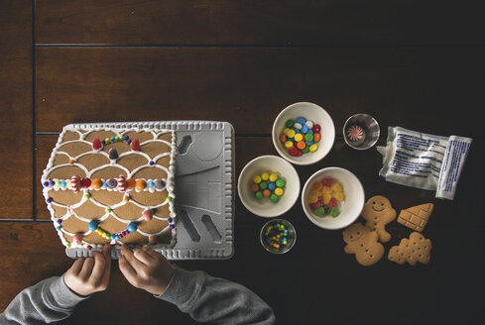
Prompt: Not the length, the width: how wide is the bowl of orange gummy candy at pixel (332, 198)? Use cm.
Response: 9.5 centimeters

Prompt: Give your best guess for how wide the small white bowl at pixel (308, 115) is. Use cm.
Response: 9.6 centimeters

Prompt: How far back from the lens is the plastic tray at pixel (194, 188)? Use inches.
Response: 21.4 inches

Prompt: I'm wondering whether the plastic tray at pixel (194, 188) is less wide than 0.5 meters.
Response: yes

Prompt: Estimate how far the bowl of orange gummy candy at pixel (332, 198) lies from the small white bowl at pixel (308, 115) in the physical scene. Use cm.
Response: 13.5 centimeters

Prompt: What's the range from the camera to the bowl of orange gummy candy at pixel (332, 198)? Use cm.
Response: 55.7 centimeters

